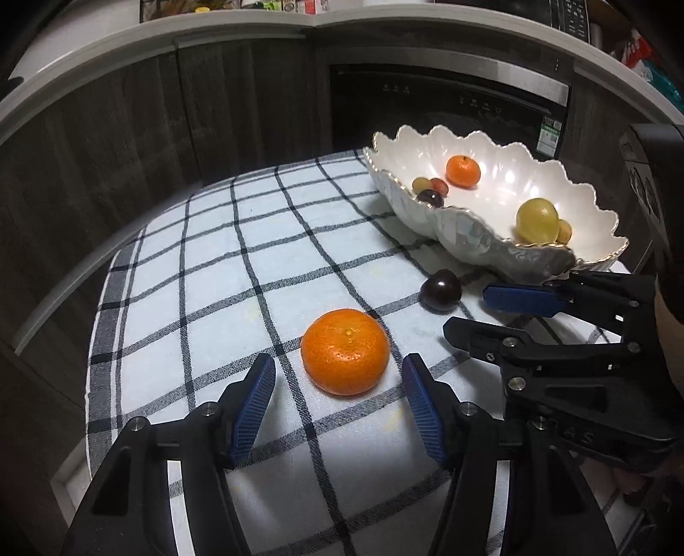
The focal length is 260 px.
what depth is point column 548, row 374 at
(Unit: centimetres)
That's 7.5 cm.
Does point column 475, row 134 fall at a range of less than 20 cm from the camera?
No
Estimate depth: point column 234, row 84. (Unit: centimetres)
Looks like 40.4 cm.
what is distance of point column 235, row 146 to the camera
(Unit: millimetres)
It's roughly 506 mm from the lens.
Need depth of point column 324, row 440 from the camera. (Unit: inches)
The camera is 4.5 in from point column 324, row 440.
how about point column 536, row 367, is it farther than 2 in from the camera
Yes
